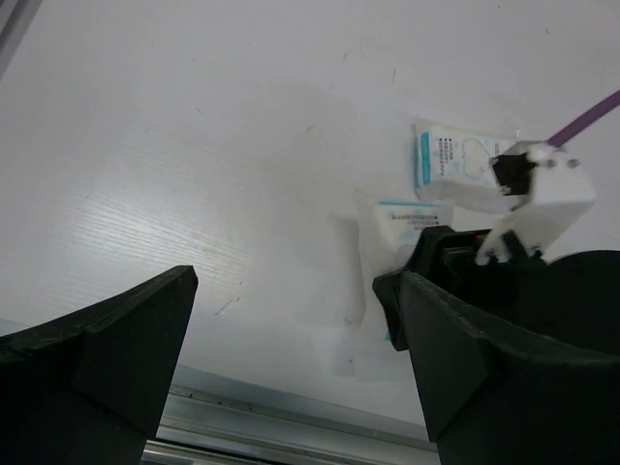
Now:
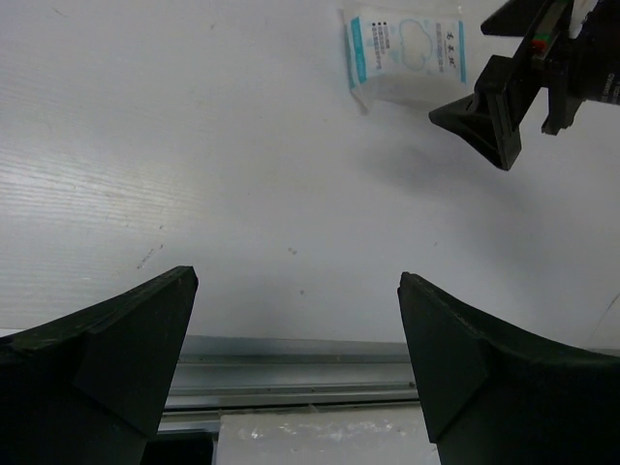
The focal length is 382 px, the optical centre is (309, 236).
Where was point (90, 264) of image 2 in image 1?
hidden
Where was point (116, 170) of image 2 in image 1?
[215, 231]
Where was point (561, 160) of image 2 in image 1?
hidden
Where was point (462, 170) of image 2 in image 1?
hidden
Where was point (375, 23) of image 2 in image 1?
[442, 139]
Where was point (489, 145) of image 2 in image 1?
hidden
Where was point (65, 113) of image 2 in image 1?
[187, 183]
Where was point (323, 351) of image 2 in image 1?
[362, 422]
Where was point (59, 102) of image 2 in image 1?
[185, 174]
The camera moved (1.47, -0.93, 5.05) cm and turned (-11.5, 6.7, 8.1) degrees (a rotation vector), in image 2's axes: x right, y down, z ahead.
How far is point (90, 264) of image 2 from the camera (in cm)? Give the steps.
Same point in image 1: hidden, so can't triangulate
Depth by eye ≈ 29.8 cm
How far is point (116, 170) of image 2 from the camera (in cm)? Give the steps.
Same point in image 1: (215, 231)
Lens distortion: small
Without the rotation = (215, 231) rotated by (11.5, -6.7, -8.1) degrees = (158, 169)
Parallax in x = 158 - 116 = 42 px
Pixels from centre = 158 - 309 = -151 px
Depth = (focal length × move right - pixels from centre × move ahead) / parallax = (382 × 1.47 - (-151) × 5.05) / 42 = (561.54 - (-762.55)) / 42 = 1324.09 / 42 = 31.5 cm
